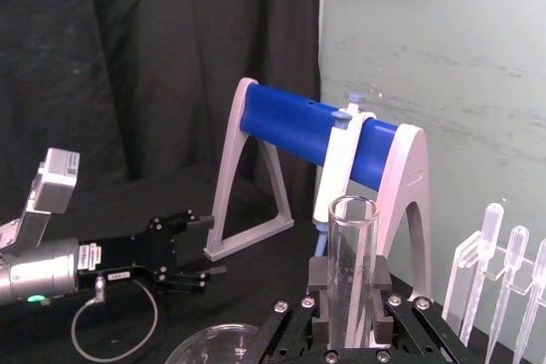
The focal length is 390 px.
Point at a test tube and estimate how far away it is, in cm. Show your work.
Pixel: (352, 213)
Edges: (328, 272), (373, 272)
Apparent size = 373 - 328 = 45 px
Actual size ~ 1.6 cm
Depth = focal length * actual size / apparent size = 390 * 1.6 / 45 = 13.9 cm
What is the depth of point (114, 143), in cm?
81.6
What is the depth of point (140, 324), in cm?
49.1
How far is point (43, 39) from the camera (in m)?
0.67
